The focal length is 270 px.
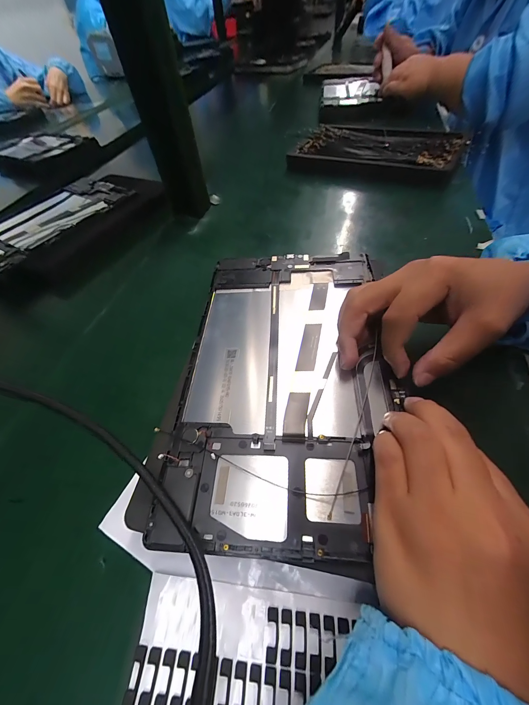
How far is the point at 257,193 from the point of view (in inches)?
16.76

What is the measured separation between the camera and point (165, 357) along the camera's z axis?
0.250m

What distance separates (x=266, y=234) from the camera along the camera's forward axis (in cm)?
35.0

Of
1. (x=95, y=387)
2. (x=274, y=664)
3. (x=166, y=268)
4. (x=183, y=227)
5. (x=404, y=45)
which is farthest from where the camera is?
(x=404, y=45)

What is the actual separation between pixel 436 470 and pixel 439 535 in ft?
0.076

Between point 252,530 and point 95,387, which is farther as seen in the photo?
point 95,387

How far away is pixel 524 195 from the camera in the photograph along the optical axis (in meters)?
0.597

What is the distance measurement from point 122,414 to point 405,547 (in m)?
0.200

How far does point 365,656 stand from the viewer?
9.8cm

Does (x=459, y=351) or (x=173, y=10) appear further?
(x=173, y=10)

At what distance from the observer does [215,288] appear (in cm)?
25.6

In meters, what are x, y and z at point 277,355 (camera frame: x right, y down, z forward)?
(0.010, 0.003, 0.205)

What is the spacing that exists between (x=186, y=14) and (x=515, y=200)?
219.7 centimetres

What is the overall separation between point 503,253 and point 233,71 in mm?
1375

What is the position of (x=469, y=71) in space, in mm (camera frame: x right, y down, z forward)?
(334, -457, 444)

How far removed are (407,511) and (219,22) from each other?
7.938 ft

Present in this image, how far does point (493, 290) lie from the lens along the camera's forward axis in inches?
5.89

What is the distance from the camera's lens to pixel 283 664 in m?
0.128

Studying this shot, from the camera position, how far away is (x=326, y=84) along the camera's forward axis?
0.719 metres

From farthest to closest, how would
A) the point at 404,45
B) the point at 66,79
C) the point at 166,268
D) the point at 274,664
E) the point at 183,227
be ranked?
1. the point at 66,79
2. the point at 404,45
3. the point at 183,227
4. the point at 166,268
5. the point at 274,664

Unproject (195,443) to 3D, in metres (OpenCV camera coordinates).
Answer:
(-0.042, 0.056, 0.168)

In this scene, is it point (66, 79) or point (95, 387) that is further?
point (66, 79)

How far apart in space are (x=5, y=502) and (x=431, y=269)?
12.26 inches
